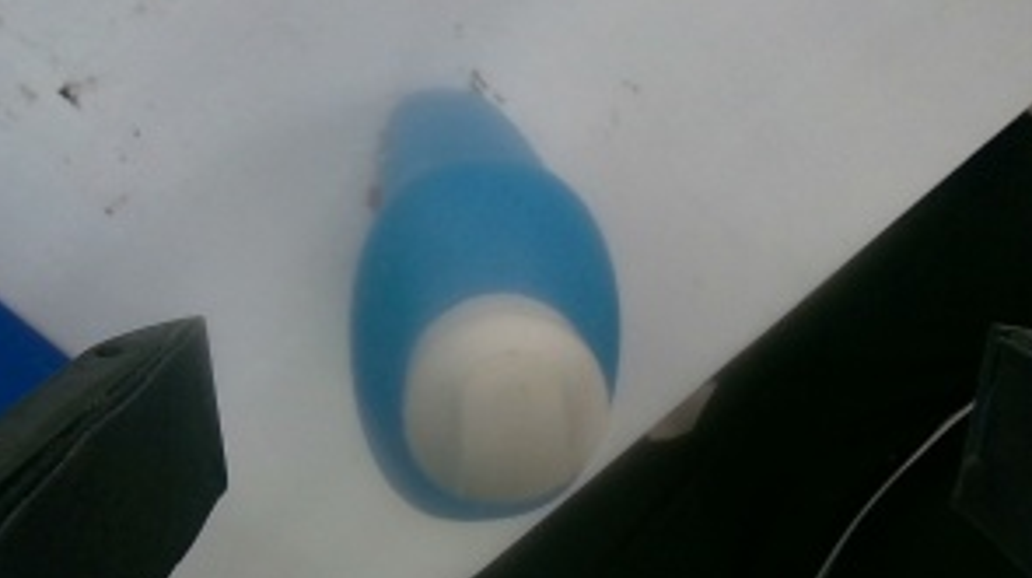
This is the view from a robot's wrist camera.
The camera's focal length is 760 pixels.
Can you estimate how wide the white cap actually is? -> About 0.032 m.
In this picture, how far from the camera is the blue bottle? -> About 0.126 m.
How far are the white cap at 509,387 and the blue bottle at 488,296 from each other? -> About 0.017 m.
